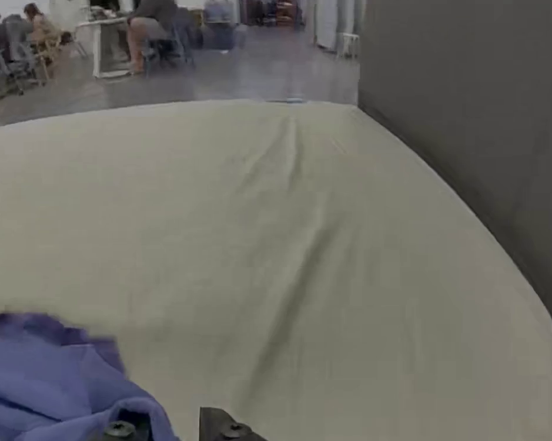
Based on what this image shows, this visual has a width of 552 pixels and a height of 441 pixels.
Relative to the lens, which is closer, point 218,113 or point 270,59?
point 218,113

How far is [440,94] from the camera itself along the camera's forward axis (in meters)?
0.704

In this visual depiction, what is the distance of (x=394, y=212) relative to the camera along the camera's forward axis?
0.602 metres

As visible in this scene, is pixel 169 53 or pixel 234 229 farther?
pixel 169 53

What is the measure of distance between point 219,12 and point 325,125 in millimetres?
5813

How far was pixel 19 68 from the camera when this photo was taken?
10.120 feet

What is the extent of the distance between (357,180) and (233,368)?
0.478 meters

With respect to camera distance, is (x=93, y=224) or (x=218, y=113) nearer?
(x=93, y=224)

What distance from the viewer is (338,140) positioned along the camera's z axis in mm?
853

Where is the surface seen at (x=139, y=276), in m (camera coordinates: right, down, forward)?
(-0.177, 0.072, 0.404)

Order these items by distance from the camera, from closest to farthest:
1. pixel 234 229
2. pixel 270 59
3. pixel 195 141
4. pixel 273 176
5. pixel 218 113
1. pixel 234 229
2. pixel 273 176
3. pixel 195 141
4. pixel 218 113
5. pixel 270 59

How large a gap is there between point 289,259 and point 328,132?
1.741 ft

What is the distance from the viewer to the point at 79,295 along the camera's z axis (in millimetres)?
363

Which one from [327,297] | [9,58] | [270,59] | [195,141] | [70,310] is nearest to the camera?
[70,310]

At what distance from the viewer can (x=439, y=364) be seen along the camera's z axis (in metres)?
0.355

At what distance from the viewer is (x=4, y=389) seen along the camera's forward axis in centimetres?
19.9

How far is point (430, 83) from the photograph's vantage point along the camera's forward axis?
0.732 m

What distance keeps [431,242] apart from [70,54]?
6.503 meters

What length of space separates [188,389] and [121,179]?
45.8cm

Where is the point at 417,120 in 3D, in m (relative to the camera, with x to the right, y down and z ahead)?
(0.373, -0.258, 0.812)

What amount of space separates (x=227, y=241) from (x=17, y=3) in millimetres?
7276

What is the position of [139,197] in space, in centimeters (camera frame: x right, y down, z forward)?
(-23.7, -4.5, 55.6)

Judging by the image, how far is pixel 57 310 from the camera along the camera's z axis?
0.336m
